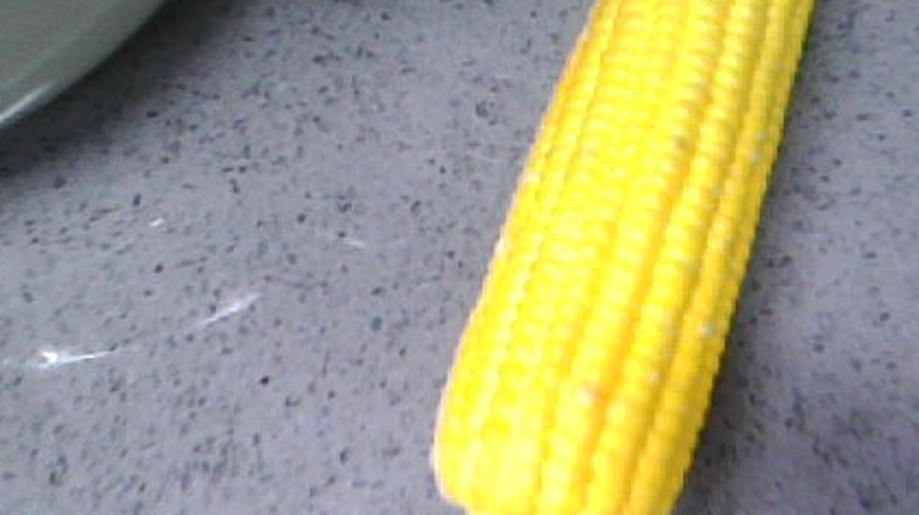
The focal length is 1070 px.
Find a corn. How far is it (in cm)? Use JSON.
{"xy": [636, 236], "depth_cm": 20.0}
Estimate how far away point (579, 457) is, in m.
0.191
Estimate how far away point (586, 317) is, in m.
0.196
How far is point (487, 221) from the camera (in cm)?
25.2
